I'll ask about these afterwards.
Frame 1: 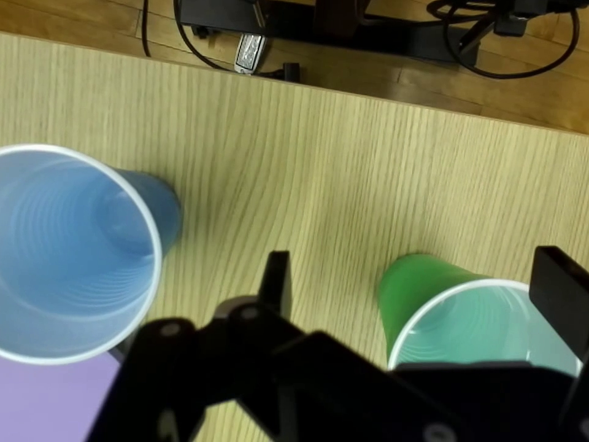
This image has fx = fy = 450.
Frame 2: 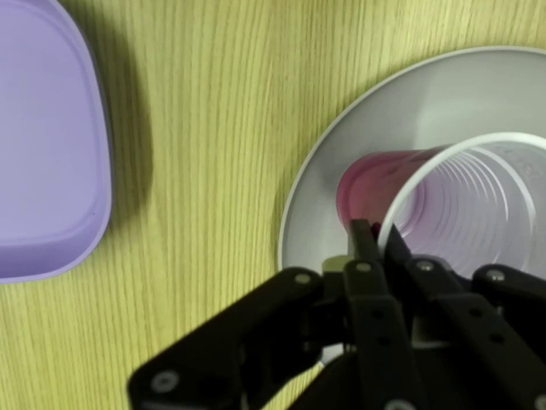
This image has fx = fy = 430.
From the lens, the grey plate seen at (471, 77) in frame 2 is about 26.4 cm away.
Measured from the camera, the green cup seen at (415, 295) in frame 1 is 21.9 cm away.
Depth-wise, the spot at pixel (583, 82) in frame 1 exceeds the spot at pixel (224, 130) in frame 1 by 77.2 cm.
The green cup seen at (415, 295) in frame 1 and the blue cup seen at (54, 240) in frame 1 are 20.2 cm apart.
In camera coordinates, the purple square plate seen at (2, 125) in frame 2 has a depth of 28.1 cm.
